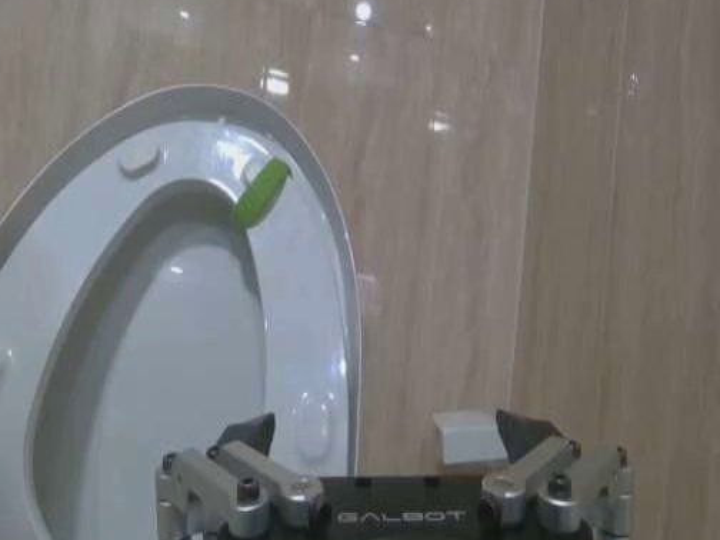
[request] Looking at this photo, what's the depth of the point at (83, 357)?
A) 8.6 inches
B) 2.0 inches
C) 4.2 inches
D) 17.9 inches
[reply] D
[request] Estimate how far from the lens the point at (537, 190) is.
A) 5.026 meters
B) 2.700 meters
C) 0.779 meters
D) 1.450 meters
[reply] C
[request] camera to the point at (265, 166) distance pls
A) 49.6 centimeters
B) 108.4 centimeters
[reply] A
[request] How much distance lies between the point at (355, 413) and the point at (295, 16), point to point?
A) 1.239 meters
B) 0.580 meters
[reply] B
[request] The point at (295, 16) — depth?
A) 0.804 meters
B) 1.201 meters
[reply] A
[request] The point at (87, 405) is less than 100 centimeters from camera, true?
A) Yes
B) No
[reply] A
